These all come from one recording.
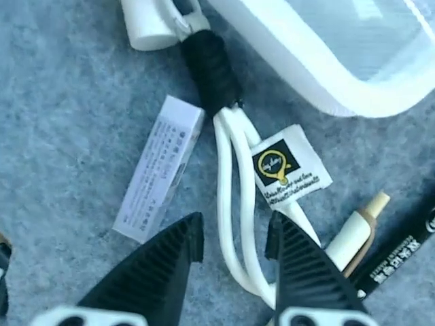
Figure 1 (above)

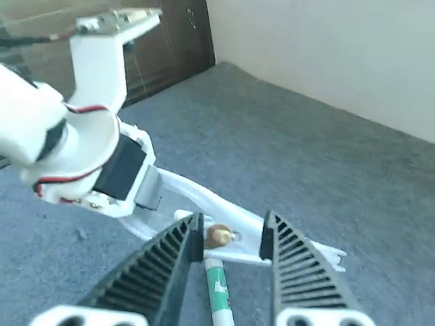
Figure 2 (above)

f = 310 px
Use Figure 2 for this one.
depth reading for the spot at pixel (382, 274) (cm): 31.6
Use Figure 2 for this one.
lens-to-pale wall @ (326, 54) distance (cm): 51.5
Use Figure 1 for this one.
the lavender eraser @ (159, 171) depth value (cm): 12.3
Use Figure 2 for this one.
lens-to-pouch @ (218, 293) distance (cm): 31.1
